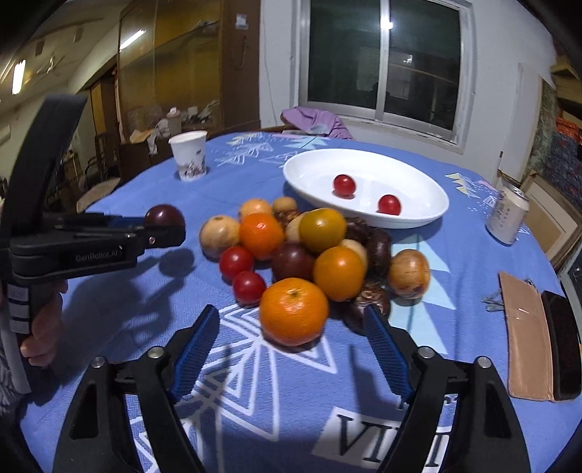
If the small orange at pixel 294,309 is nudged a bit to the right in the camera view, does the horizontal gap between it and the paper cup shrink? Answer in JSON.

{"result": "no"}

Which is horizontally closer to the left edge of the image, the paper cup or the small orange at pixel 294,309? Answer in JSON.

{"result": "the paper cup"}

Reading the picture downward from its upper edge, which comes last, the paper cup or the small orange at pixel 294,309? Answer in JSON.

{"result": "the small orange"}

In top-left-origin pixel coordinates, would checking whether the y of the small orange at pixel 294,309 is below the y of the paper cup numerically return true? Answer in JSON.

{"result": "no"}

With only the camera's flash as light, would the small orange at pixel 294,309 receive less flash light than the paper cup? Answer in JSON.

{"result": "no"}

